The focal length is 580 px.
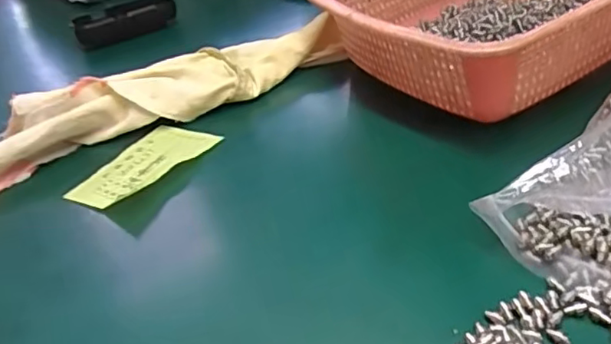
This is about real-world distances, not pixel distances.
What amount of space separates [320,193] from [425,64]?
0.121 meters

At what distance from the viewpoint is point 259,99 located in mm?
476

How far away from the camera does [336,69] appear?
0.494 m

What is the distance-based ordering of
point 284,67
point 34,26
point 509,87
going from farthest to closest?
point 34,26
point 284,67
point 509,87

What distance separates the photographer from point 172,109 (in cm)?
45.3

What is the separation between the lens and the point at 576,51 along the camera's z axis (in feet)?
1.219

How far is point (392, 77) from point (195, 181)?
161mm

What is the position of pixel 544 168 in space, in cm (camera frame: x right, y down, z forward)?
(12.5, -0.2, 30.1)

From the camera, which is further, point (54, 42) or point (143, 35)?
point (54, 42)

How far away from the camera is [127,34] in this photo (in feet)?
2.125

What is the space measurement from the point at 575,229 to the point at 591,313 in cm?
5.0

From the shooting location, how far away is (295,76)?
0.501m

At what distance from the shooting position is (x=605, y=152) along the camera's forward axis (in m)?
0.329

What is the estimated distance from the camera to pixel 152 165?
419 millimetres

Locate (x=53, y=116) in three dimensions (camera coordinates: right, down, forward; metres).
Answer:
(-0.190, -0.042, 0.439)

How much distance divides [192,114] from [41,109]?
0.365ft

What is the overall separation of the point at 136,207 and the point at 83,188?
52 millimetres

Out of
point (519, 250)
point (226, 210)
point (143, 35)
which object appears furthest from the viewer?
point (143, 35)

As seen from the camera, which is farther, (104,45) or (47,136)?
(104,45)

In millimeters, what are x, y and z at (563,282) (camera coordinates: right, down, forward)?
(119, 51, 268)

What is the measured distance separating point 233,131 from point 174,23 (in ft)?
0.931

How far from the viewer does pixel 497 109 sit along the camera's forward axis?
373 millimetres

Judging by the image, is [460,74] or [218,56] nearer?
[460,74]
